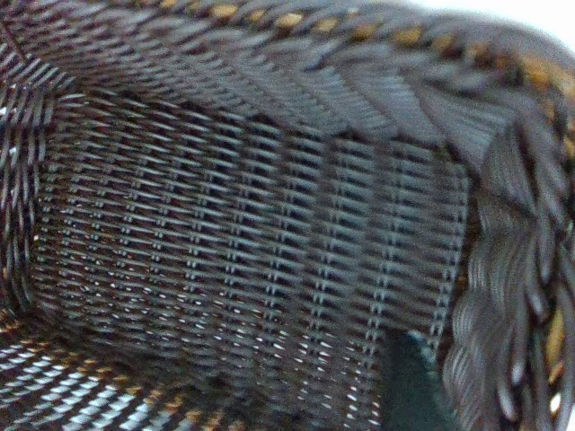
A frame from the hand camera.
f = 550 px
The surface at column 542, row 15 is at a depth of 9 in.
